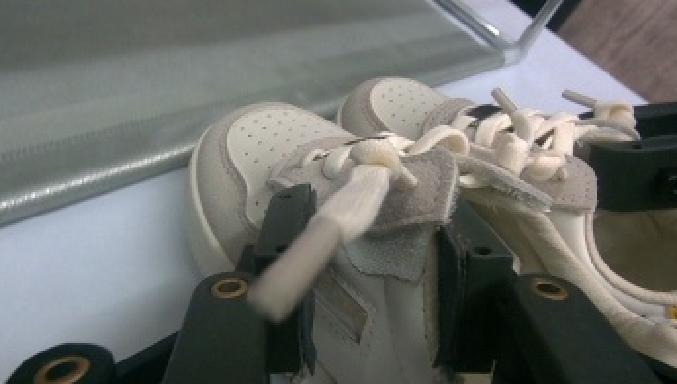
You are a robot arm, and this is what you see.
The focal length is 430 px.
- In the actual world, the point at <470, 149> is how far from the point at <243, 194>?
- 6.8 cm.
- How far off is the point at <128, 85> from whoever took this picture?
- 19.2 cm.
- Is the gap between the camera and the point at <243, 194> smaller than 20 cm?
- Yes.
